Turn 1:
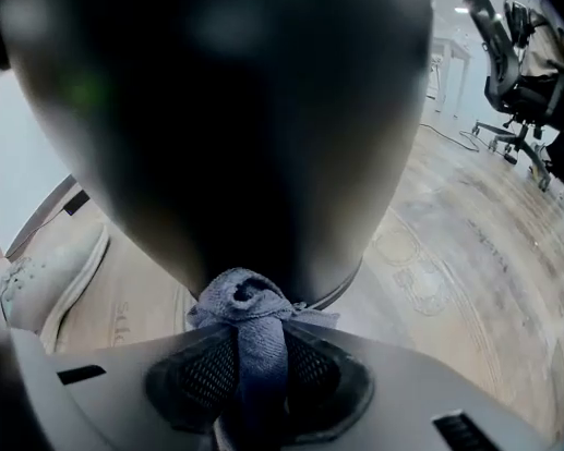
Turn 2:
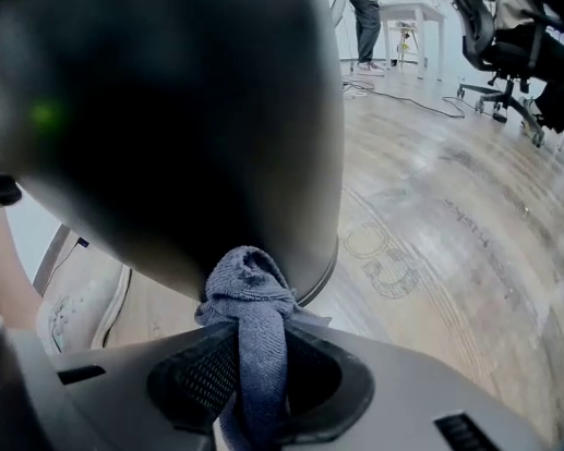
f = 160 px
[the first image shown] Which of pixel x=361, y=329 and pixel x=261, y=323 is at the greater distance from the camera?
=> pixel x=361, y=329
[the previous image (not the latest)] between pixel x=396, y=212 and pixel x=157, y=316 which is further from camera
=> pixel x=396, y=212
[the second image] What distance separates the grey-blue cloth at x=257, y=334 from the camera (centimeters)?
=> 7.3
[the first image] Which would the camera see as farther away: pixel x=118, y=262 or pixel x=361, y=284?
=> pixel x=118, y=262
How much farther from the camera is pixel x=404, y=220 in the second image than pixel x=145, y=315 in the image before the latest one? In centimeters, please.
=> 9.2
